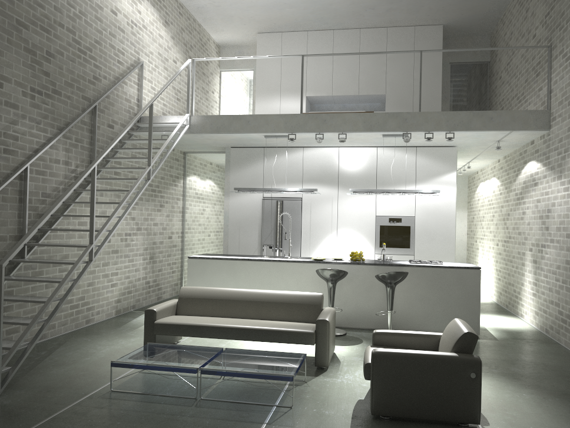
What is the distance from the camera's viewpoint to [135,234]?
29.0ft

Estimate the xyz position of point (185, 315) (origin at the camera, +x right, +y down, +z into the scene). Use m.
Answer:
(-1.22, 1.24, 6.38)

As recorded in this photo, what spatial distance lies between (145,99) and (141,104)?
328 mm

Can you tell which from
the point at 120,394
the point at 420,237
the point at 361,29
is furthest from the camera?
the point at 361,29

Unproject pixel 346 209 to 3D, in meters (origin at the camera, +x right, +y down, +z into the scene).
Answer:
(1.14, -0.08, 9.71)

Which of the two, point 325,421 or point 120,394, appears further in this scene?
point 120,394

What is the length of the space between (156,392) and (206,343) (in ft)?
6.25

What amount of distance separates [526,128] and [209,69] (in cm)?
747

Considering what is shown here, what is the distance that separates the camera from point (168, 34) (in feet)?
33.0

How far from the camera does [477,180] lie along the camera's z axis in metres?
13.3

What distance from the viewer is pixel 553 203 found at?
749 cm

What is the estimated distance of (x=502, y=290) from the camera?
10426 millimetres

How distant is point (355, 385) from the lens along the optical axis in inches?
196

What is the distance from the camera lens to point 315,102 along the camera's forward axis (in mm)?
12624

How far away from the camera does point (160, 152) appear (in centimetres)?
758

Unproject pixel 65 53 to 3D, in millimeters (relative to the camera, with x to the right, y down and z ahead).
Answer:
(-2864, -2081, 6776)

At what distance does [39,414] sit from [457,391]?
3.25 m

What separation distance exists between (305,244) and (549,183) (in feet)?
13.8

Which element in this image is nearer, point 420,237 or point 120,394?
point 120,394

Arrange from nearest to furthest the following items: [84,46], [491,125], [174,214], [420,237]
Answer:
[84,46] < [491,125] < [420,237] < [174,214]

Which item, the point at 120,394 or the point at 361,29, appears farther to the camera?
the point at 361,29

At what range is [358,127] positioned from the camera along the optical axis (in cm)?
821

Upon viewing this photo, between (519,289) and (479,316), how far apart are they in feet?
7.20
